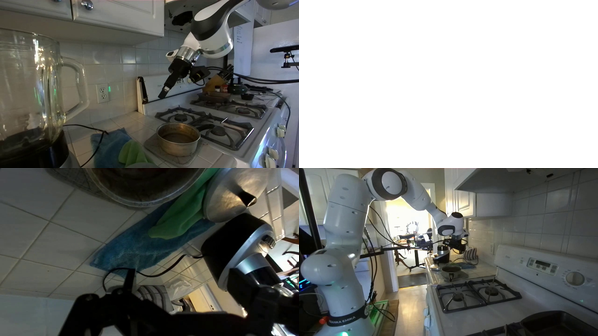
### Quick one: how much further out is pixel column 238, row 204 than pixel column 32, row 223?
8.5cm.

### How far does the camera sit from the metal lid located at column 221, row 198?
33.0cm.

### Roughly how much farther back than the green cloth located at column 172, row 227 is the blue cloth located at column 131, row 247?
5.4cm.

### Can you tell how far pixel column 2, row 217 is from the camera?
26.4cm.

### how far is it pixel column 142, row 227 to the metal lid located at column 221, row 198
16.6cm.

